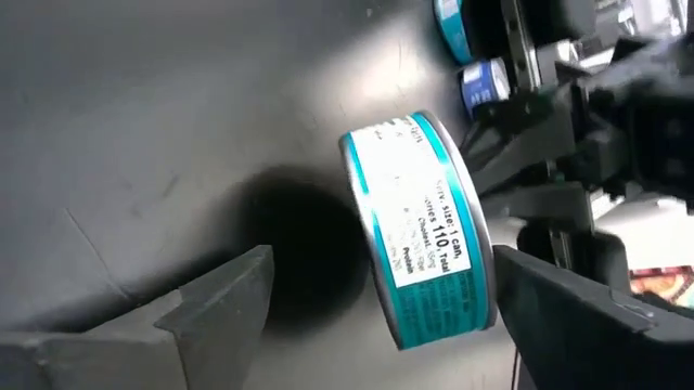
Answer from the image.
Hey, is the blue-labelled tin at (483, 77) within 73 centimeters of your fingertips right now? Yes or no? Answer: Yes
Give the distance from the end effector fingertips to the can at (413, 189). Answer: Around 2.4 centimeters to the can at (413, 189).
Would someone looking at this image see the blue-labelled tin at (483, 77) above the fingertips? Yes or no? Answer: Yes.
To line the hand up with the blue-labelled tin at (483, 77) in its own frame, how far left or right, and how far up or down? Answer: It's 11.8 centimeters to the right and 5.0 centimeters up.
